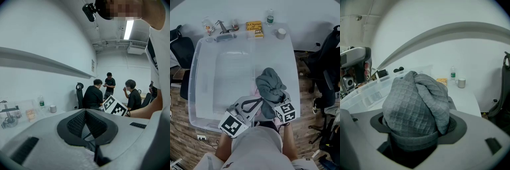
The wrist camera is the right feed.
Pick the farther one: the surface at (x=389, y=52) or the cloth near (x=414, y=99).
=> the surface at (x=389, y=52)
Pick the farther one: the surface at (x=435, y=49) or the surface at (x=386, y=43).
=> the surface at (x=386, y=43)
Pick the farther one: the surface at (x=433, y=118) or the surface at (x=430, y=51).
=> the surface at (x=430, y=51)
